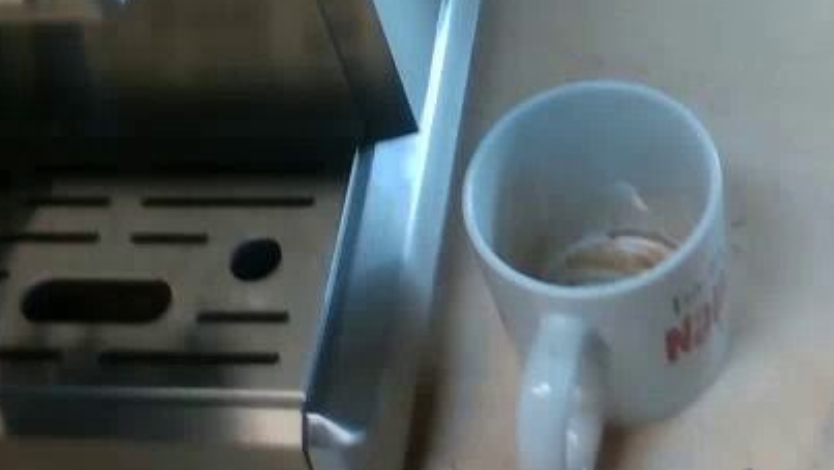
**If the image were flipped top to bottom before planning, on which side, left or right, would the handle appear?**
right

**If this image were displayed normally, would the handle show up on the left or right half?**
right

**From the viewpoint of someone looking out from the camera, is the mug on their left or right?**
right

